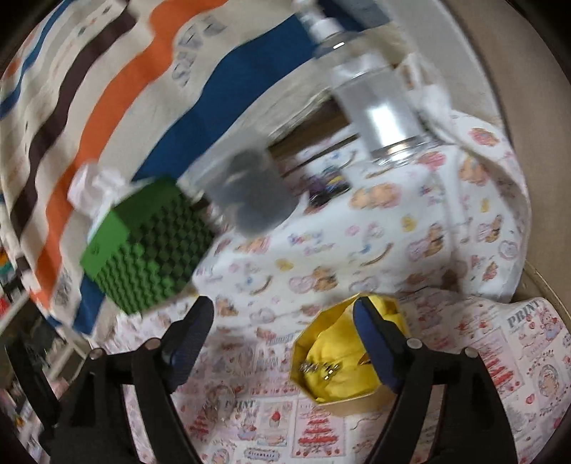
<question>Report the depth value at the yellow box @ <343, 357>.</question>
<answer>I'd say 19.3 centimeters.</answer>
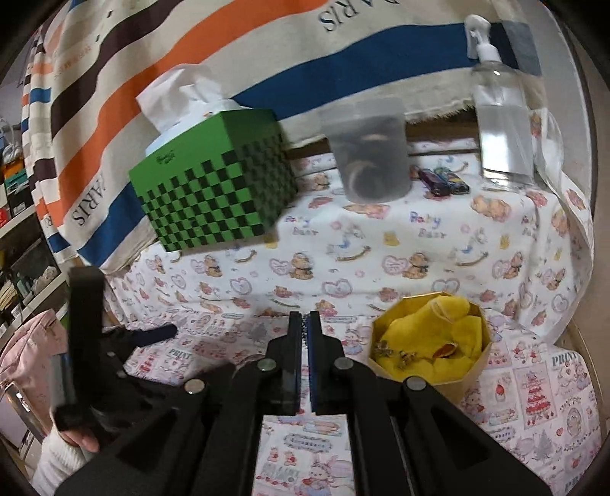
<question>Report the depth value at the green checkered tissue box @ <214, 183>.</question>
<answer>I'd say 21.4 centimeters.</answer>
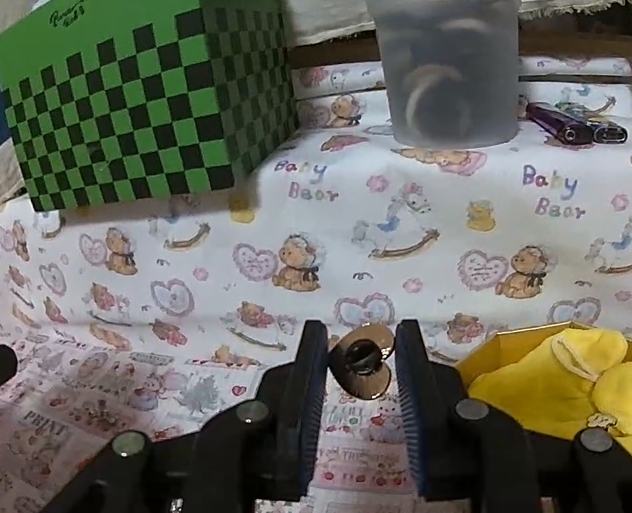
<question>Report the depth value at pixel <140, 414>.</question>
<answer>I'd say 25.5 centimeters.</answer>
